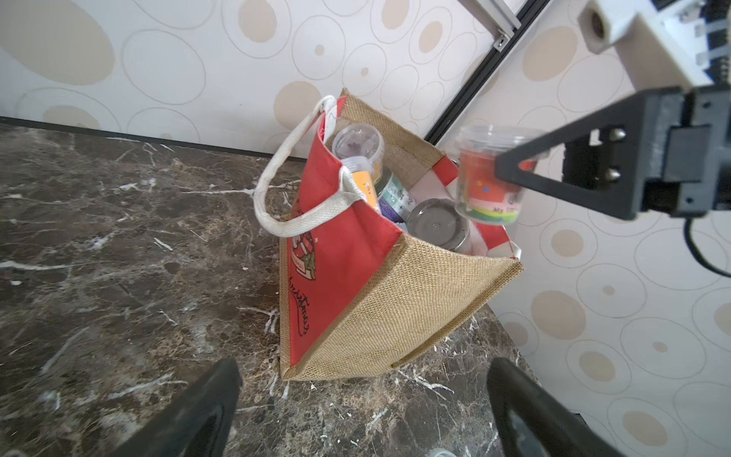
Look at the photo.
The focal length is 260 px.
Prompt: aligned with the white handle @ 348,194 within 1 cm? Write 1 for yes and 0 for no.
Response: 0

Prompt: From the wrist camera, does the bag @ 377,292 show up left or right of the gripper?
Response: right

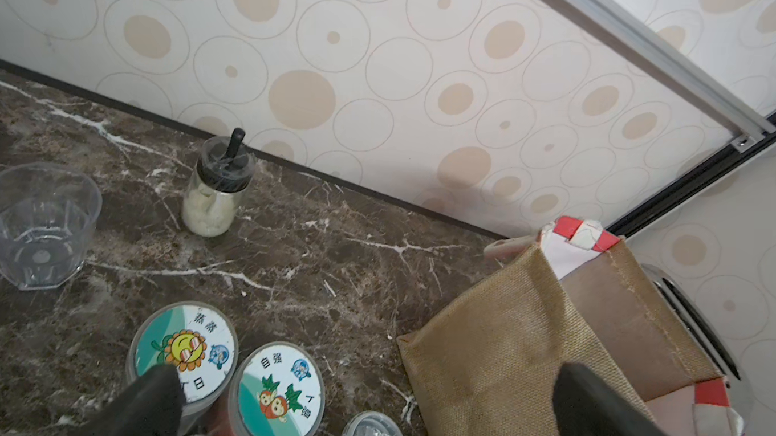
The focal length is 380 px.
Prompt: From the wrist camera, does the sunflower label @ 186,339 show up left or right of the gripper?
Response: left

